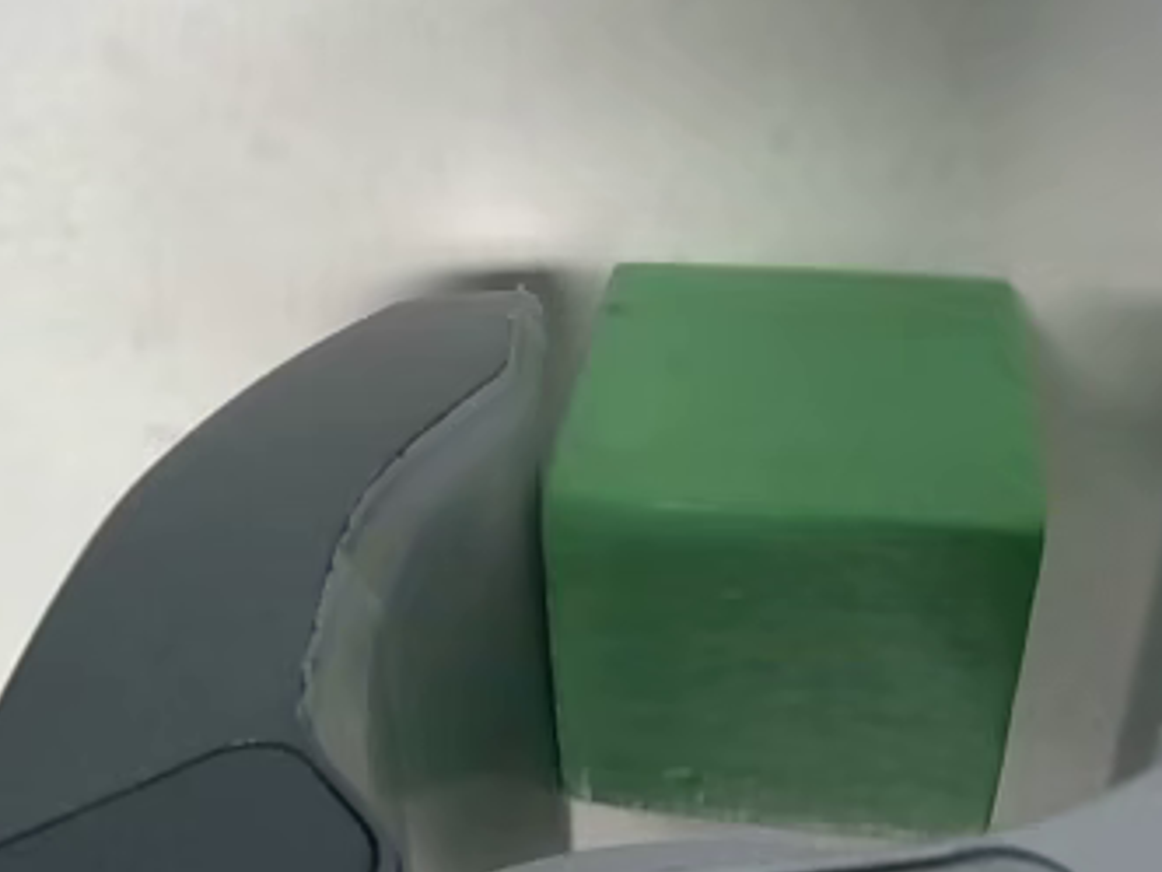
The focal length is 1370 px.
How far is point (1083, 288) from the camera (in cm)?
13.4
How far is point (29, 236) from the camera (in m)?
0.158
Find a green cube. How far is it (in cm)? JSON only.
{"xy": [796, 467], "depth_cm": 11.3}
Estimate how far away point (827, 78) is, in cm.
12.7
